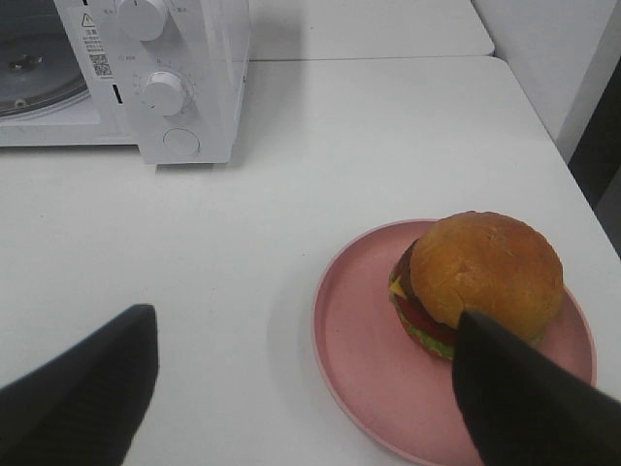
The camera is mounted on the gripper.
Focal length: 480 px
measured distance the pink plate at pixel (x=364, y=360) to the burger at pixel (x=477, y=282) (m)	0.104
measured distance the surface at (x=330, y=176) to the surface at (x=4, y=339) (m)	0.327
measured distance the surface at (x=22, y=49) to the surface at (x=210, y=149) (m)	0.310
